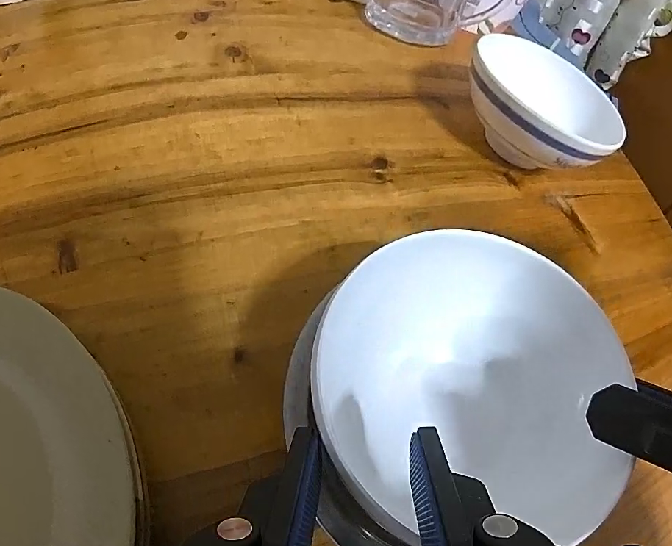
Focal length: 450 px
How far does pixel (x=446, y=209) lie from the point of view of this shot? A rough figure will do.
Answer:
25 centimeters
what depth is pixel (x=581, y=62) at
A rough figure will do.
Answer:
83 centimeters
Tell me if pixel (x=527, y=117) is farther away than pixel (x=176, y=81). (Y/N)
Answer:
N
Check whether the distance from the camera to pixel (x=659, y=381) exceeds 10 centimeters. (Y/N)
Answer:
Y
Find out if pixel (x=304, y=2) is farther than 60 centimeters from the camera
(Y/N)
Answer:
N
